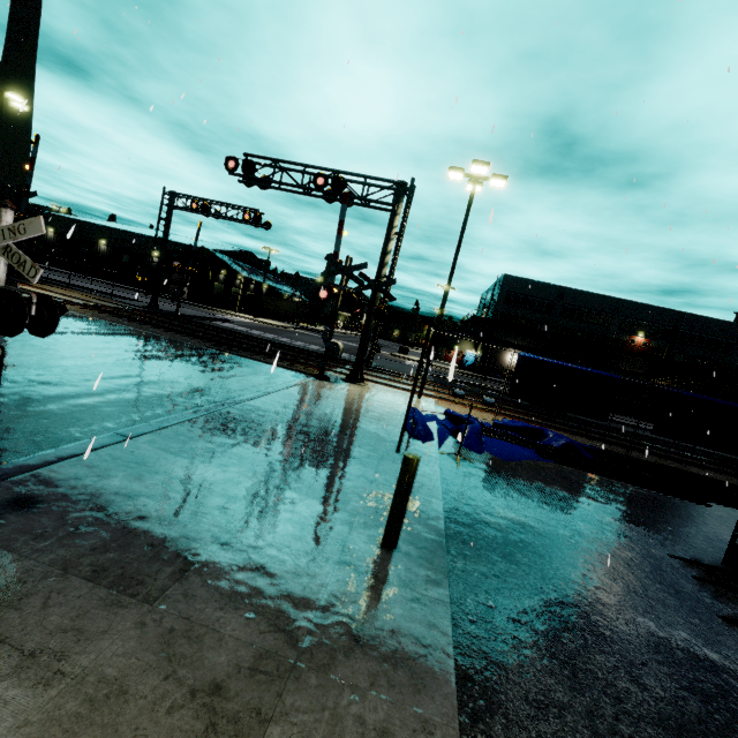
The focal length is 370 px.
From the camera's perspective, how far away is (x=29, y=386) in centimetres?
764

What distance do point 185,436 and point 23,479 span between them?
7.68ft

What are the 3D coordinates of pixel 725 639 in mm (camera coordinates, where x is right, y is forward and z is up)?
(4485, 4637, -3398)

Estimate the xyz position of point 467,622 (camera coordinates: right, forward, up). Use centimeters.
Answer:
(103, 385, -264)

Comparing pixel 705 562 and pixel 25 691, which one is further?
pixel 705 562

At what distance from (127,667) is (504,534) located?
5.23m

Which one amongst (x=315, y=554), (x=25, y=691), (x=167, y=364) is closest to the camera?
(x=25, y=691)

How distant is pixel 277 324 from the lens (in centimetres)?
4931

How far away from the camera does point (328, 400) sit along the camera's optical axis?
1182cm

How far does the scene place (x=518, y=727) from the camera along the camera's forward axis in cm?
287

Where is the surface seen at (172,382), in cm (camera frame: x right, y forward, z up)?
(-563, 1057, -38)

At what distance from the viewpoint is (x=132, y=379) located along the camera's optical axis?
9.84 metres

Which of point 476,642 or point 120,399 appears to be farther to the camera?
point 120,399

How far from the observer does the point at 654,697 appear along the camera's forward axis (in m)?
3.48

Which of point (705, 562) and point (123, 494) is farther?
point (705, 562)

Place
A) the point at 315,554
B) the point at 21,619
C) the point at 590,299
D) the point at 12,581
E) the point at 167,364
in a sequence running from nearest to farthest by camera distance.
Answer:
1. the point at 21,619
2. the point at 12,581
3. the point at 315,554
4. the point at 167,364
5. the point at 590,299

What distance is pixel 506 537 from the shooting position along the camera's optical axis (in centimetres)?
589

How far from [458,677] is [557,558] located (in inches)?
127

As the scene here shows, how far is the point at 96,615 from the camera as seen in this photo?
110 inches

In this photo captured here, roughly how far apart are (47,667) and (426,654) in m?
2.72

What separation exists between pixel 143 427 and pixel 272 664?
16.1 ft

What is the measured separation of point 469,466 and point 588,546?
10.3 feet

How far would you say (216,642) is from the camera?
2.80 metres
